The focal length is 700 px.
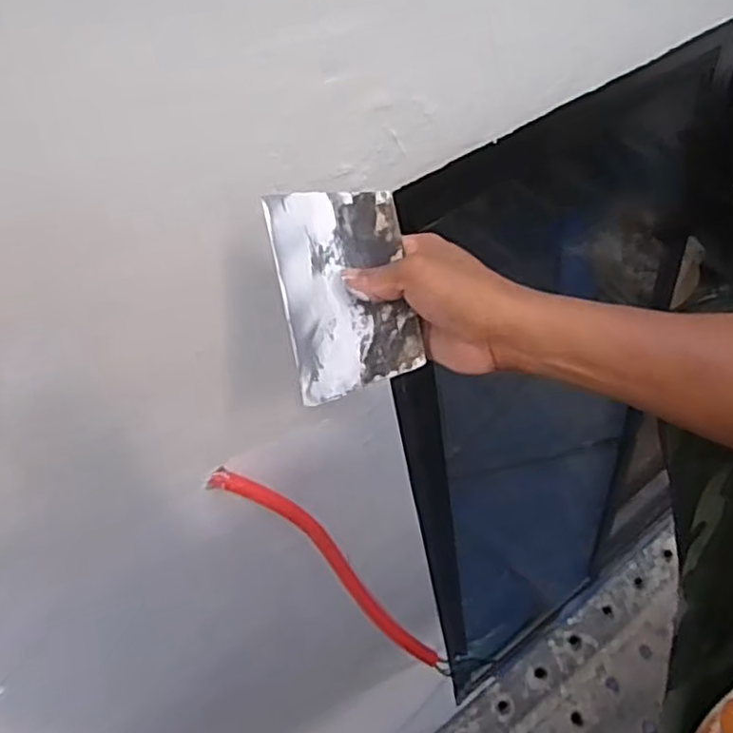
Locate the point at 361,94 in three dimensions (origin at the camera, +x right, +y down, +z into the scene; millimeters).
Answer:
(-2, -238, 594)

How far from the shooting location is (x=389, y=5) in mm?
586

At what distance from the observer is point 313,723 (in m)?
1.440

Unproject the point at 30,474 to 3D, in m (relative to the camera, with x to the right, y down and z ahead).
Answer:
(-0.293, 0.093, 0.665)

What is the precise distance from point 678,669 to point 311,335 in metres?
0.323

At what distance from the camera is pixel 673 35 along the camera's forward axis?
2.547 feet

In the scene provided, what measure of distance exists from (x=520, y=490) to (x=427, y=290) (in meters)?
2.392

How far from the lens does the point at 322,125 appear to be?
0.602 meters

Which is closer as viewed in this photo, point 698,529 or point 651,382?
point 651,382

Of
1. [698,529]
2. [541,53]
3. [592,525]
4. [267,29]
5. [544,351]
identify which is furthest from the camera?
[592,525]

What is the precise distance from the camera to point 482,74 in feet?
2.165

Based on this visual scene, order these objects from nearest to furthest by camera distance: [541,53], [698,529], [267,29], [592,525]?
[698,529], [267,29], [541,53], [592,525]

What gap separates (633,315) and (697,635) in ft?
0.700

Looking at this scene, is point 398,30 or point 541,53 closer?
point 398,30

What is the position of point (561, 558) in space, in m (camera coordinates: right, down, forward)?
(0.733, 0.703, 2.602)

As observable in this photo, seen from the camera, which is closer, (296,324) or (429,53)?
(296,324)

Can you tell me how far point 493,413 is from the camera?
270.5cm

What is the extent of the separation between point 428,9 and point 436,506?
93.2 cm

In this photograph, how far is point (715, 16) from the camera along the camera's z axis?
793 millimetres

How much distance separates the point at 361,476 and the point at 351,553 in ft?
0.441

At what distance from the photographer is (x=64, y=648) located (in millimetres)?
903

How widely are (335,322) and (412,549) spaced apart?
88.9 centimetres

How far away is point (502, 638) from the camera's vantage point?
2.702 m
